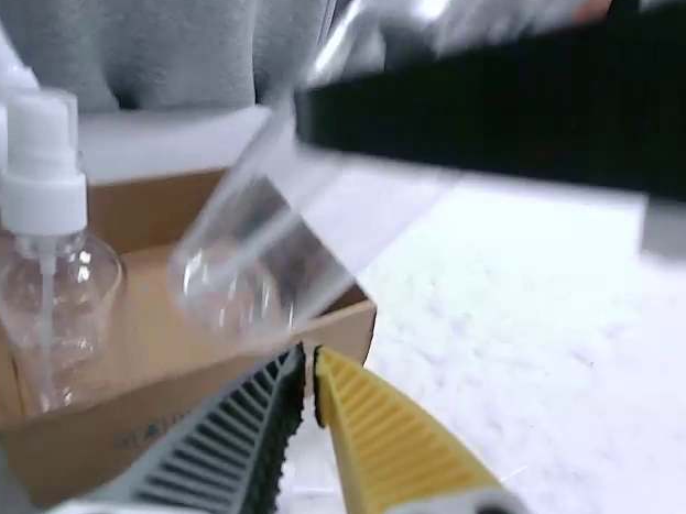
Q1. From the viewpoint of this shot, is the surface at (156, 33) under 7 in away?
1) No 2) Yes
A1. 1)

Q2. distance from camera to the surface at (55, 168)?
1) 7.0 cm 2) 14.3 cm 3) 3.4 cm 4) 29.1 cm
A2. 2)

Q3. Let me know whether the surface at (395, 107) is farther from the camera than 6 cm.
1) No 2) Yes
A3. 2)

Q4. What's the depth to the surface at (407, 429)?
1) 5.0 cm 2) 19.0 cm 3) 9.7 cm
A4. 3)

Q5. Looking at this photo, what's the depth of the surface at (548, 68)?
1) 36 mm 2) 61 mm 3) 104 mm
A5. 2)

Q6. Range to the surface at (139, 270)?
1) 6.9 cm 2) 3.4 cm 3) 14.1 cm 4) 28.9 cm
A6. 4)

